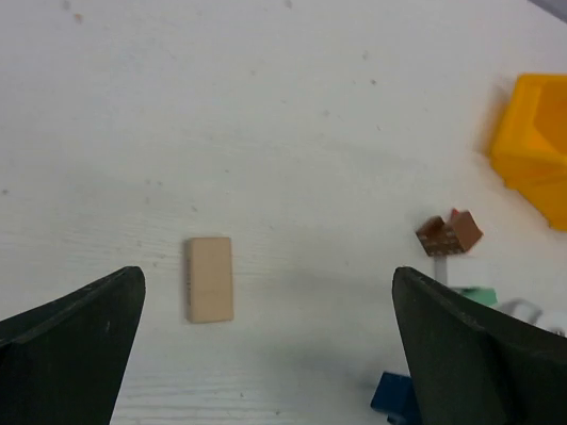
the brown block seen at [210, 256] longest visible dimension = 5.8cm
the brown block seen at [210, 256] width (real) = 3.0cm
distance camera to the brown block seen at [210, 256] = 29.3cm
